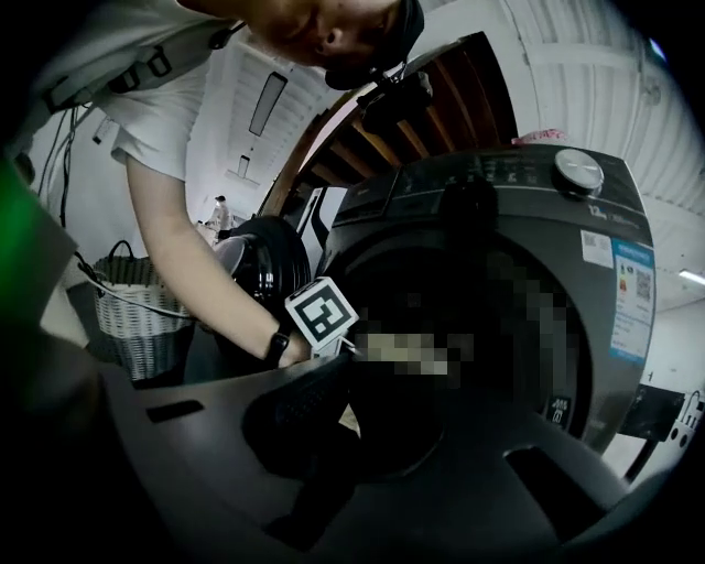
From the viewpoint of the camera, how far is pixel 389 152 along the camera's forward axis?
4.305ft

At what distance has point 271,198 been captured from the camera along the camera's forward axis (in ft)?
4.724

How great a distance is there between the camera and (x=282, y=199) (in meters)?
1.474

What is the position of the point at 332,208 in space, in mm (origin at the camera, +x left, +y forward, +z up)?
(93, 721, 307)

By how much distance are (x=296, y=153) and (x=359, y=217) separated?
173.1cm

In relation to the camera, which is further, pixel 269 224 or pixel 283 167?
pixel 283 167

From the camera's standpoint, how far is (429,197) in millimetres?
217

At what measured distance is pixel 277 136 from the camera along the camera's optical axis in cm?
218.1

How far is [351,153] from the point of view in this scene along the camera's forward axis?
133.0cm

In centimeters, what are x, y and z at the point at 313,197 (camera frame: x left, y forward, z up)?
(20.6, 80.8, 41.1)

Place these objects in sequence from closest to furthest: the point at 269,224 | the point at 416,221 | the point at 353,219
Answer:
the point at 416,221 < the point at 353,219 < the point at 269,224

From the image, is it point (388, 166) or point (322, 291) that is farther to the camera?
point (388, 166)

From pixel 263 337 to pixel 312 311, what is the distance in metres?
0.076

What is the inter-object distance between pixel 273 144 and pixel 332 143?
89.07 inches

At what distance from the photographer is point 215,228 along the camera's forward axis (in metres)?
3.072

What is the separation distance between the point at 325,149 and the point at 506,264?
1551 millimetres

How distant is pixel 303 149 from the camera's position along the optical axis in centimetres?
147.5
